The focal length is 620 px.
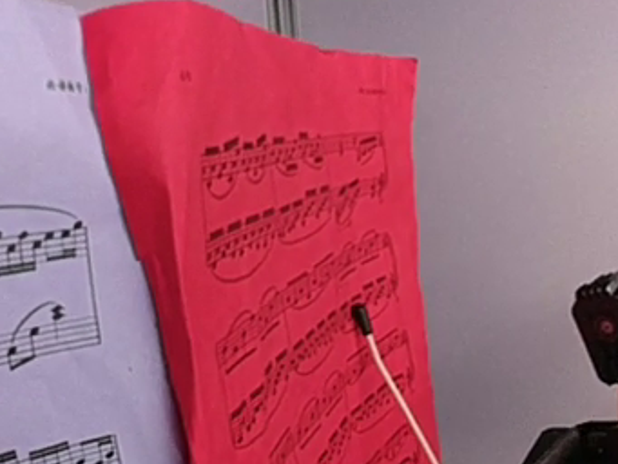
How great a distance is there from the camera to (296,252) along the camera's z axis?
206 millimetres

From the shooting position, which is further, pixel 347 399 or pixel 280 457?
pixel 347 399

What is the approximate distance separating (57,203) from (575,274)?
657 millimetres

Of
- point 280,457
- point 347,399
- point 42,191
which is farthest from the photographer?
point 347,399

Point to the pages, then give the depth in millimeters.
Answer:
(299, 319), 207 millimeters

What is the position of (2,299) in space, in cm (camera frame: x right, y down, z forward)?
(-6.0, 1.3, 11.0)

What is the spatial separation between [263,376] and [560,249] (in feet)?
1.914

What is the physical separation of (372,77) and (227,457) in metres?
0.177

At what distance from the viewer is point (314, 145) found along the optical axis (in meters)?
0.220

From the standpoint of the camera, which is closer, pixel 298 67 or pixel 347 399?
pixel 298 67

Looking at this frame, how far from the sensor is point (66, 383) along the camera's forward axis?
12.0 centimetres

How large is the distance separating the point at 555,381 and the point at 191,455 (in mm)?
658

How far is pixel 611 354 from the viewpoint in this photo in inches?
10.98

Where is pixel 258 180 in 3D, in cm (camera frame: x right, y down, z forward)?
(-1.5, -1.5, 18.1)

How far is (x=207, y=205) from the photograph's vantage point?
15.4cm

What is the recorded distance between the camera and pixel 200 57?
0.151m

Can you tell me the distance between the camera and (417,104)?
0.763 m

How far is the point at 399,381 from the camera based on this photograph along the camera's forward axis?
277 millimetres
